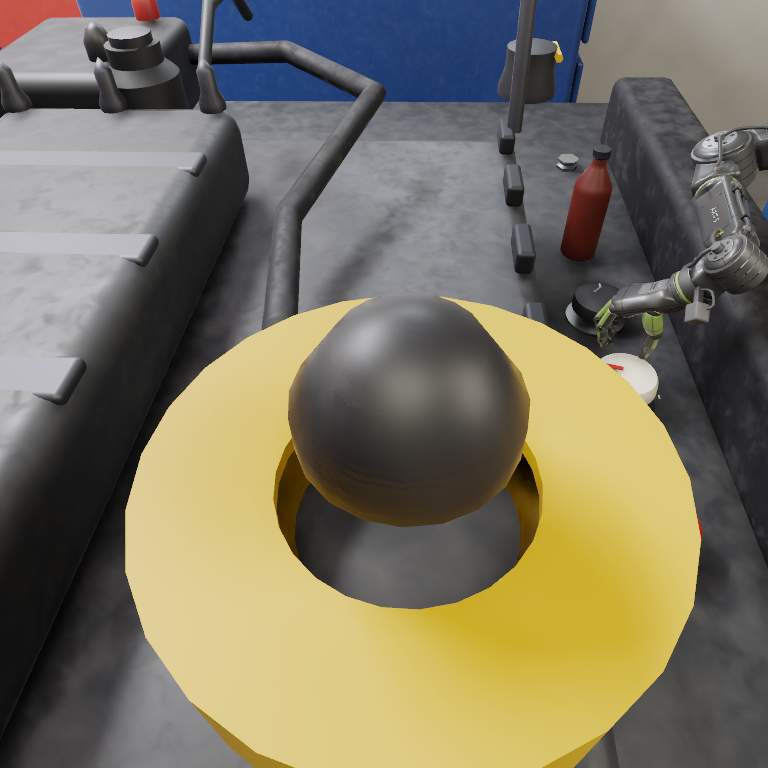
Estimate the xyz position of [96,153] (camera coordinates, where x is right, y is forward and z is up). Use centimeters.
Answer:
(-43.0, 89.5, 34.5)

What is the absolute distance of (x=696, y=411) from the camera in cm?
101.7

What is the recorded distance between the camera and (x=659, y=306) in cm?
90.7

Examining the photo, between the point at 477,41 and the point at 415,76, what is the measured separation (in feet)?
0.737

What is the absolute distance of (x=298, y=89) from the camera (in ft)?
6.796

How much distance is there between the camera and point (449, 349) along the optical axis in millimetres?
216

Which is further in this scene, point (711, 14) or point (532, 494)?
point (711, 14)

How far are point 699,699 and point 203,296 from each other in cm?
84.9

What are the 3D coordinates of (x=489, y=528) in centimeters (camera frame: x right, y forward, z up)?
(5.6, 31.6, -7.6)

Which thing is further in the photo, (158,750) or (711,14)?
(711,14)

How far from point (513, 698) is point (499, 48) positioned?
2119 mm

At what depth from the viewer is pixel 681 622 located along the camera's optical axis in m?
0.231

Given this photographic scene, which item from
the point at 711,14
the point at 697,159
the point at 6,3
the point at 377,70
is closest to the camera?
the point at 697,159

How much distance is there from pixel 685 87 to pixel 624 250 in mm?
2364

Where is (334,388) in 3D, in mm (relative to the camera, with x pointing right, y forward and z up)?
(-18, 217, -2)

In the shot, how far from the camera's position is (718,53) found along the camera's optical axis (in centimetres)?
296.5

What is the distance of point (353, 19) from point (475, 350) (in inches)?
80.37

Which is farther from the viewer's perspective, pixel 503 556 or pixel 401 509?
pixel 503 556

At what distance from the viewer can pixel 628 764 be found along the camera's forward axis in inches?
26.29

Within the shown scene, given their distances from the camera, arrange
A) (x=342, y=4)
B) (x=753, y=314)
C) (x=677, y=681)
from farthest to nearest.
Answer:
1. (x=342, y=4)
2. (x=753, y=314)
3. (x=677, y=681)

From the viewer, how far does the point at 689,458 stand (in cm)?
95.1

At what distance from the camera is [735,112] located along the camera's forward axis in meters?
3.160

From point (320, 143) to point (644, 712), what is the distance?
44.87 inches
